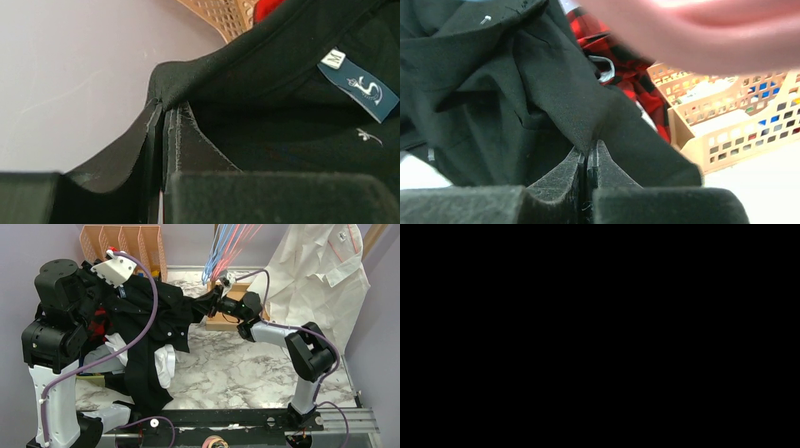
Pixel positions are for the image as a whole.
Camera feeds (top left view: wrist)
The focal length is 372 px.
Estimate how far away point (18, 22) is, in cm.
47.2
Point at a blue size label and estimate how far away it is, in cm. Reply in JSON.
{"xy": [357, 89], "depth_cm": 19.5}
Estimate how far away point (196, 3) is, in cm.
69.4
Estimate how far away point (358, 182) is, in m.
0.034
